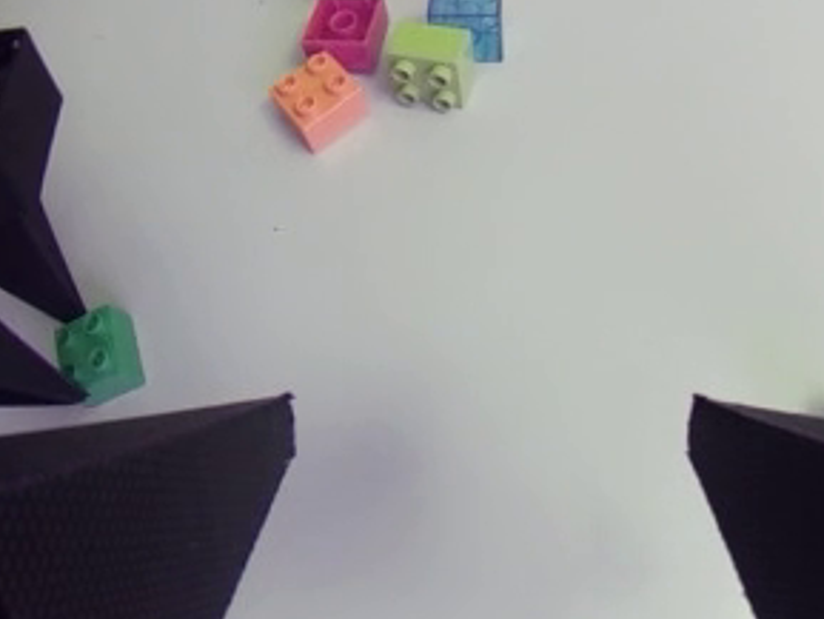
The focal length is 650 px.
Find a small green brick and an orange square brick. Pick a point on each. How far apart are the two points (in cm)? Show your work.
Small green brick: pixel (98, 340), depth ≈ 21.9 cm
Orange square brick: pixel (317, 95), depth ≈ 26.0 cm
Gap in the image plane ≈ 12.9 cm
Depth gap = 26.0 − 21.9 = 4.1 cm
Total distance = √(gap in the image plane² + depth gap²) = √(12.9² + 4.1²) = 13.5 cm
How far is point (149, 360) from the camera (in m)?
0.234
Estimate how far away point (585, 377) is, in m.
0.226
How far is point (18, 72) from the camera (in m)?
0.123
